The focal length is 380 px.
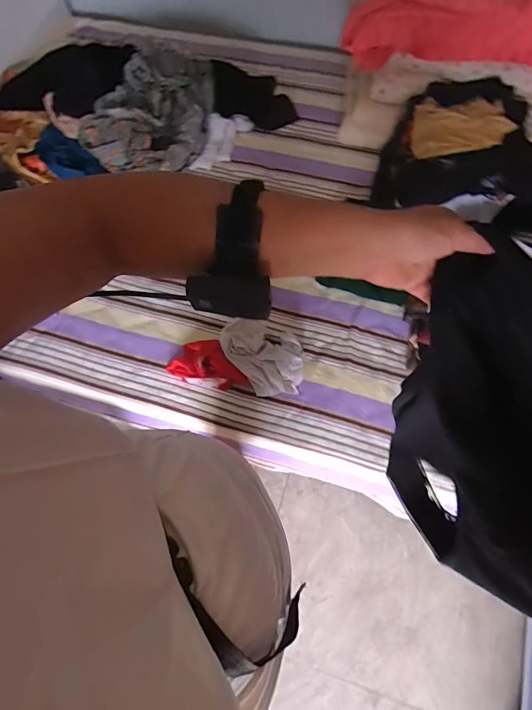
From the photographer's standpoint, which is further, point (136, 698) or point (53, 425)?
point (53, 425)

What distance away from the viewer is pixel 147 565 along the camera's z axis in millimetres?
232

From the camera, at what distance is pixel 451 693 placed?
108.8cm

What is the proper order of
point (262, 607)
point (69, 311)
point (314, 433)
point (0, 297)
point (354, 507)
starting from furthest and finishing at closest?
point (354, 507)
point (69, 311)
point (314, 433)
point (262, 607)
point (0, 297)

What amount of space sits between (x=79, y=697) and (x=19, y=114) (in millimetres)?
1573

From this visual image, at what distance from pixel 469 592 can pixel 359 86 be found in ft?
5.286

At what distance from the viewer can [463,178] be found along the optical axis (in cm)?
103.1

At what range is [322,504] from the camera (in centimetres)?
128.1

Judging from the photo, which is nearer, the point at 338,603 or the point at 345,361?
the point at 345,361

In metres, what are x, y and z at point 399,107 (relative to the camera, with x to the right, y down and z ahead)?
(0.395, -0.732, 1.133)

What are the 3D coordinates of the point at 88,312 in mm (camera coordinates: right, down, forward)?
(-499, -120, 1078)

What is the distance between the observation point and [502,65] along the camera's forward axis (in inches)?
37.45

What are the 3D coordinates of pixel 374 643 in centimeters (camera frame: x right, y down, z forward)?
(32.6, 86.5, 115.2)

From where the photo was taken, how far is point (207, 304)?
0.324 metres

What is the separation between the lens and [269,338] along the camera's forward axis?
3.306 feet

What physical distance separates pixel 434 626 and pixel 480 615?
141 millimetres

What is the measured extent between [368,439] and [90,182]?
0.815m

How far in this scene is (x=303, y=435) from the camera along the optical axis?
960 millimetres

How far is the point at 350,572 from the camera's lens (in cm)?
119.6

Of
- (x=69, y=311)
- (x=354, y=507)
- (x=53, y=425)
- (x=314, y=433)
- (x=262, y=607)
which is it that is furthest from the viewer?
(x=354, y=507)

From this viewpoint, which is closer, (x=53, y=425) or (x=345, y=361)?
(x=53, y=425)

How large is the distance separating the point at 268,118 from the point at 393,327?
945mm

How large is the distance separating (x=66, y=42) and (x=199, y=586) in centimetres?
193.4
